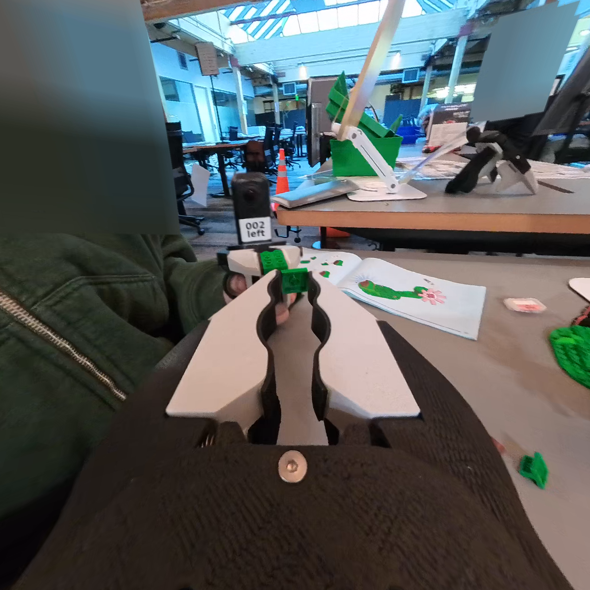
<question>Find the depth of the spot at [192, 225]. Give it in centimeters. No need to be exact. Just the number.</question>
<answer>277</answer>
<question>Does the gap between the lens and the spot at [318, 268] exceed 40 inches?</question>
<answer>No.</answer>
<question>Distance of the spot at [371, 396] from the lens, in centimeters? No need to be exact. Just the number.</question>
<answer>7</answer>
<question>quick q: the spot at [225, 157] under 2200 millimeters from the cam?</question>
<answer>No.</answer>
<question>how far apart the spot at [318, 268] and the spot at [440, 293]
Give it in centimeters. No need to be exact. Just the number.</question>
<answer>20</answer>
